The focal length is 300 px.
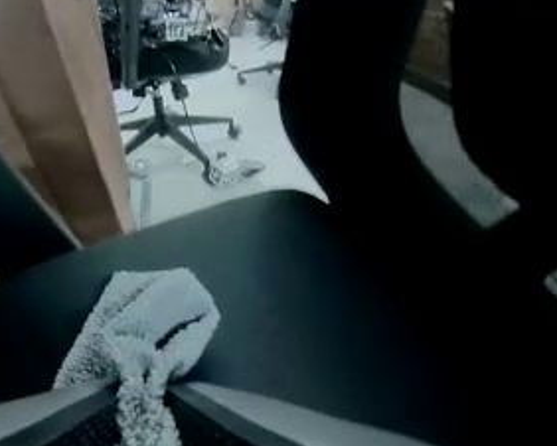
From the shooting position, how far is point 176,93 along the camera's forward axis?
1.068m

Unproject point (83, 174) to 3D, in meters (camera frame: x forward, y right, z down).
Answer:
(0.410, -0.308, -0.084)

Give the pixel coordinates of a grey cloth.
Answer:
[149,356]

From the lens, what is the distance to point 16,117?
1.036 feet

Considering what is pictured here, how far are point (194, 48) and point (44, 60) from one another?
635mm

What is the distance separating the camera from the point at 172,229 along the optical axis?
16.0 centimetres

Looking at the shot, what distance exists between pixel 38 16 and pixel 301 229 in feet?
1.313

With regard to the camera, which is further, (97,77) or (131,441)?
(97,77)

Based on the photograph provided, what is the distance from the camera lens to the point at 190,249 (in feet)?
0.506

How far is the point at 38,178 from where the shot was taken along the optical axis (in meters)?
0.390

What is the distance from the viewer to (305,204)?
0.200m

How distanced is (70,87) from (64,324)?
36.6cm

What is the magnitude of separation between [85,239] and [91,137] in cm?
23.2

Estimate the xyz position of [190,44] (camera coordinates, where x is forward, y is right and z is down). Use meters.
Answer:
(0.821, -0.230, -0.553)

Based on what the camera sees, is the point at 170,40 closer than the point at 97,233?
No

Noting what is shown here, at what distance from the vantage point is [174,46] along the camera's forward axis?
2.636 ft

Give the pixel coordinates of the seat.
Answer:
[368,298]

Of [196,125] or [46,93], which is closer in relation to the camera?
[46,93]

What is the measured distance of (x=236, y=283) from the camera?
14.9 centimetres
